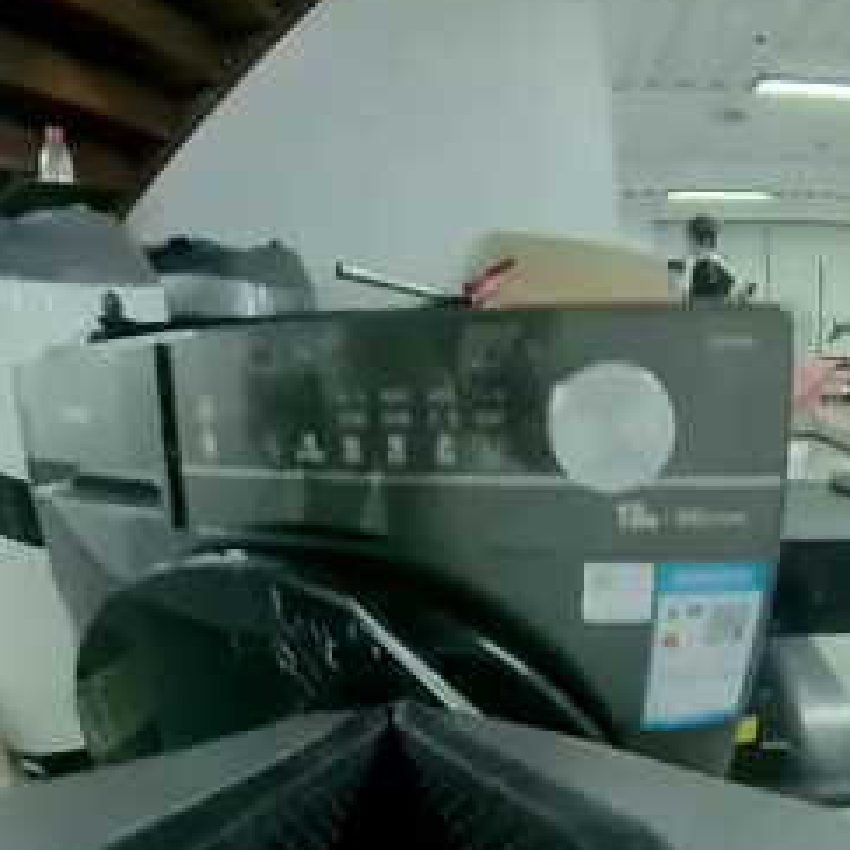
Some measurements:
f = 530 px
[request] Can I get the width of the round knob? A rough figure will do.
[reply] 65 mm
[request] How far away from the viewer does the round knob sit? A rough figure will do.
[reply] 258 mm
[request] Tell me the distance from the viewpoint to the blue-and-white sticker. A rough figure will do.
[reply] 277 mm
